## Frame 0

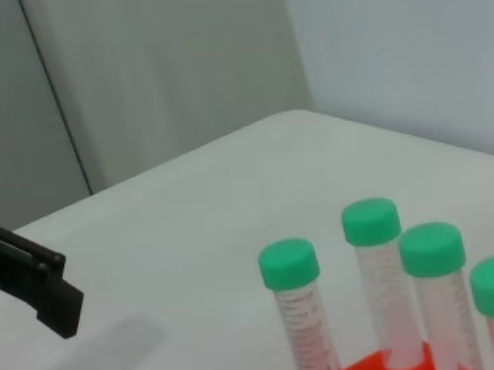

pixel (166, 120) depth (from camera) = 1.354 meters
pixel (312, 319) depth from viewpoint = 0.341 meters
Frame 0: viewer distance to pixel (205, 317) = 0.594 meters
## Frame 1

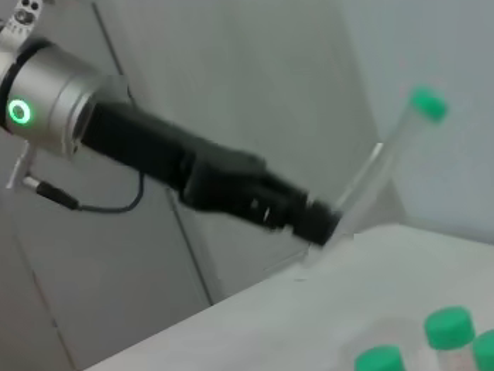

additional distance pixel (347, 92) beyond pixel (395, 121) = 0.165 meters
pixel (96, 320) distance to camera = 1.764 meters
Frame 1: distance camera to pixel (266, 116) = 1.226 meters
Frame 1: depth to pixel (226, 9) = 1.200 meters
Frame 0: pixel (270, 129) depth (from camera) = 0.899 meters
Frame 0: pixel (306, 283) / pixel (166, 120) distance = 1.041 meters
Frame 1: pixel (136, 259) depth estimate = 1.773 meters
